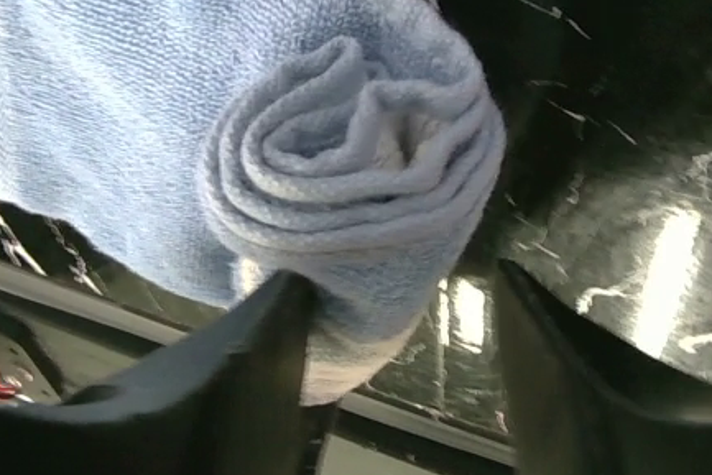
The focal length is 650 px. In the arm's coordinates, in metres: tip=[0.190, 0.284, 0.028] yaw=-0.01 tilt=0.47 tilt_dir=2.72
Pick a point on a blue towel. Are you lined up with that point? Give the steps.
Blue towel: at (193, 81)
Spot straight below the gripper: (401, 274)
Gap right in the picture ≈ -0.055 m
Gap up in the picture ≈ 0.035 m
Picture right, in the arm's axes = (cos(yaw), sin(yaw)) = (cos(-0.01), sin(-0.01)) = (1.000, -0.010)
Picture up, in the arm's axes = (-sin(yaw), cos(yaw)) = (0.010, 1.000)
Move = gap right × picture right + gap up × picture up = -0.055 × (1.000, -0.010) + 0.035 × (0.010, 1.000) = (-0.055, 0.036) m
Target = tip + move = (0.190, 0.284) + (-0.055, 0.036) = (0.135, 0.320) m
Distance to move = √((-0.055)² + 0.036²) = 0.066 m
Lined up (within 0.02 m)? 0.066 ≥ 0.02, so no
